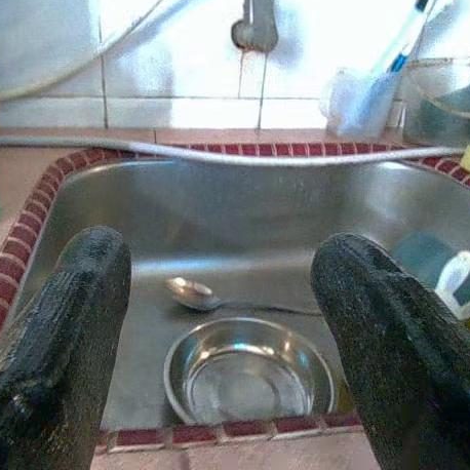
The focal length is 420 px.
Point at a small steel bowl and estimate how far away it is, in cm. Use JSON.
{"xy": [247, 373], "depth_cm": 39.5}
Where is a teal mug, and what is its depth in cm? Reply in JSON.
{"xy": [435, 269], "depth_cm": 32.0}
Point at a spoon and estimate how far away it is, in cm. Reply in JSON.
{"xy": [199, 297], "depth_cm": 46.5}
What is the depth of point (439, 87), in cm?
43.0
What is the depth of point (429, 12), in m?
0.41
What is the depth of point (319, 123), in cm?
52.8
